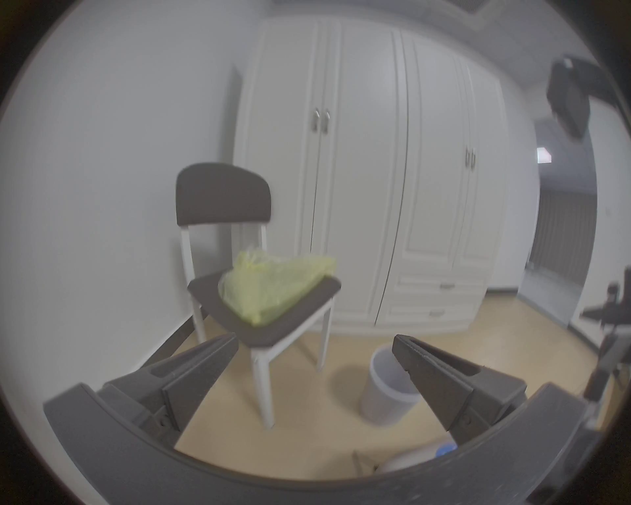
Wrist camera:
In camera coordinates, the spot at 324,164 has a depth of 684 millimetres.
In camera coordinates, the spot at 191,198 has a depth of 421 millimetres.
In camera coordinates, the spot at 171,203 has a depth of 591 millimetres.
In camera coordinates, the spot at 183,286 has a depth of 711 millimetres.
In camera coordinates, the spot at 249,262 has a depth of 502 millimetres.
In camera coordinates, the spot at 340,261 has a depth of 801 millimetres.
